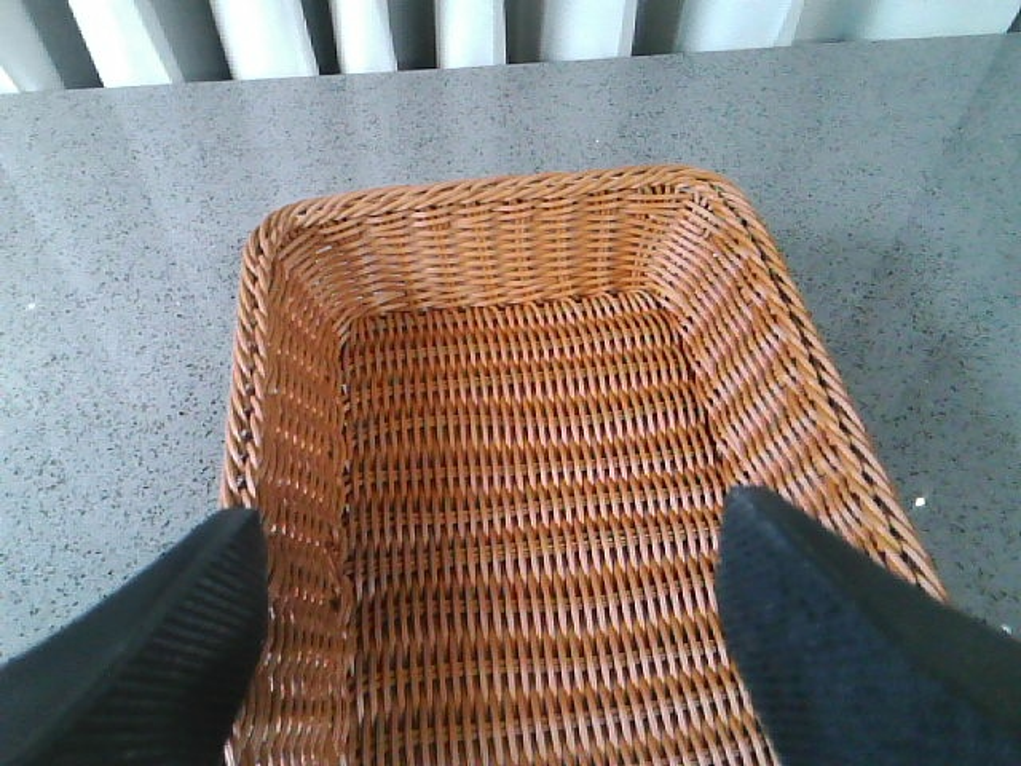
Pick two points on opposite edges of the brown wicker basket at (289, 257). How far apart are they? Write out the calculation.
Physical size ≈ 24.5 cm
Edges: (225, 465), (879, 465)
Size in pixels = 879 - 225 = 654 px
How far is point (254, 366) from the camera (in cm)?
32.3
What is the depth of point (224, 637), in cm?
9.2
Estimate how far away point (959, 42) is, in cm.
60.0
